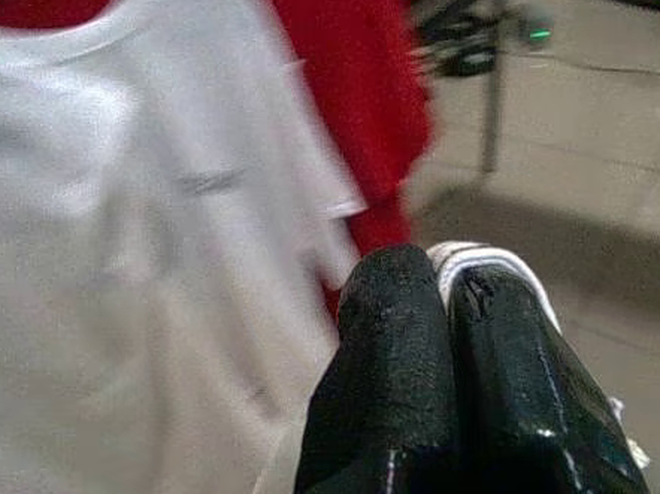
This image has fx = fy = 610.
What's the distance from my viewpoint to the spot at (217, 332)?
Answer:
It's roughly 54.7 cm from the lens.
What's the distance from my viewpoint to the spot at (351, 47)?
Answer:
It's roughly 51.6 cm from the lens.
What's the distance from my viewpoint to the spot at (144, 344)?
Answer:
It's roughly 49.8 cm from the lens.
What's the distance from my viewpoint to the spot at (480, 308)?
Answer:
It's roughly 7.4 cm from the lens.
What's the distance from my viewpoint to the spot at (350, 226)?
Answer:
It's roughly 60.1 cm from the lens.
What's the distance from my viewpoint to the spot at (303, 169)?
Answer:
It's roughly 52.7 cm from the lens.
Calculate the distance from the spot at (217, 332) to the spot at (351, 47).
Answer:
About 27.4 cm apart.
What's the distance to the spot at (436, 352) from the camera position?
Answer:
Maybe 6.6 cm.
